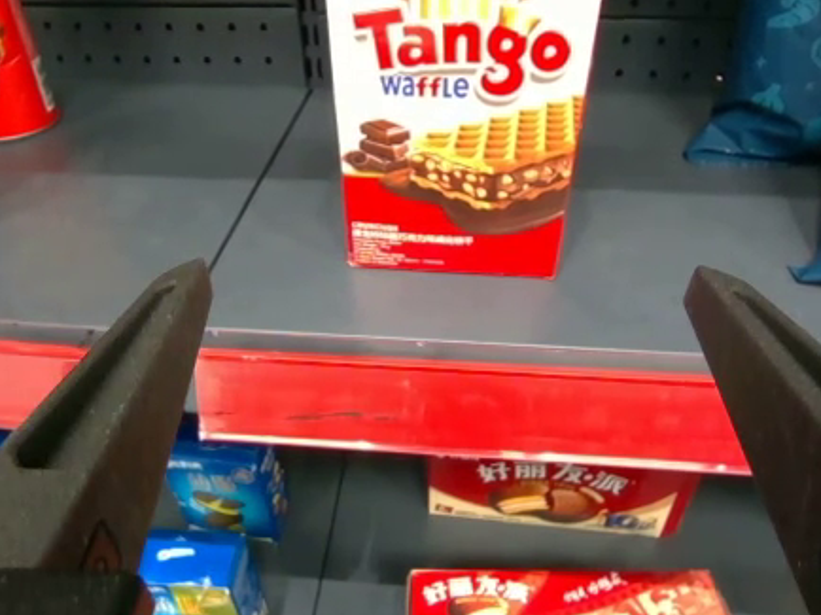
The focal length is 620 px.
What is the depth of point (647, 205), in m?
0.354
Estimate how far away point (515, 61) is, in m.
0.254
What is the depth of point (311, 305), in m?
0.287
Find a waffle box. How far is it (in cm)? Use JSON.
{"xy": [458, 116], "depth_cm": 26.8}
